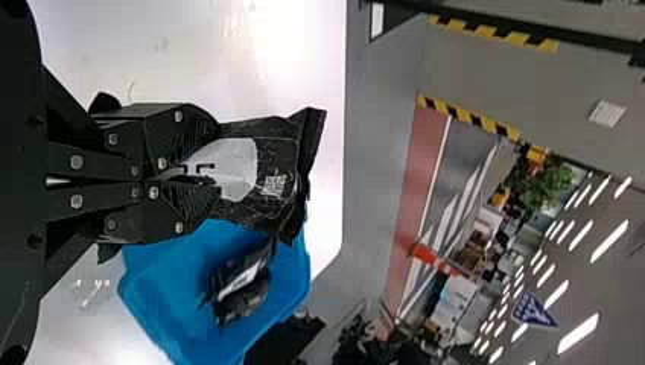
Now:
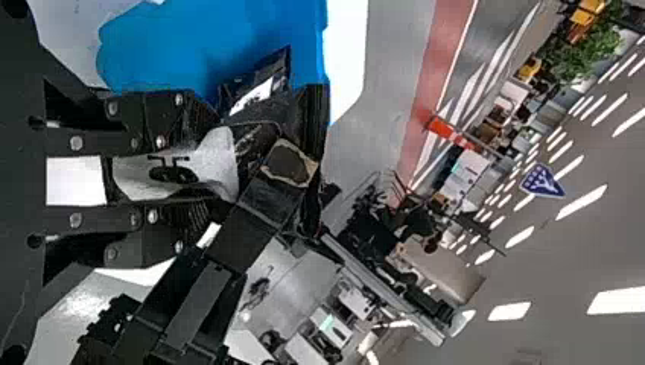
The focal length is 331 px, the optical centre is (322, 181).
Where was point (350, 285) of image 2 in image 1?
out of view
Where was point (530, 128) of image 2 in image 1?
[512, 250]
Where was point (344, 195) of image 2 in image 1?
[329, 328]
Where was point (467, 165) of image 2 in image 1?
[456, 289]
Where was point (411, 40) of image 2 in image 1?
[389, 177]
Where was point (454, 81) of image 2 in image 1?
[432, 209]
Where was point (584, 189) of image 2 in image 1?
[577, 319]
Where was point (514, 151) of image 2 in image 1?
[501, 273]
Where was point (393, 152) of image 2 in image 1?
[379, 279]
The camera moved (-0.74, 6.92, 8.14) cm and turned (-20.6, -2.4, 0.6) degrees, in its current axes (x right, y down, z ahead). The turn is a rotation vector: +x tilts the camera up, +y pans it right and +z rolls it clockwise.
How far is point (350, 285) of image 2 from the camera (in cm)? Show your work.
Match in image 1: out of view, so can't triangulate
Depth by eye ≈ 604.6 cm
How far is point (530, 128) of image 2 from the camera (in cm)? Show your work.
Match in image 1: (512, 250)
Lens distortion: small
With the camera's turn undone = (512, 250) rotated by (20.6, 2.4, -0.6) degrees = (529, 128)
Disparity in x = 529 − 530 = -1 px, too small to triangulate
Depth by eye ≈ 902.4 cm
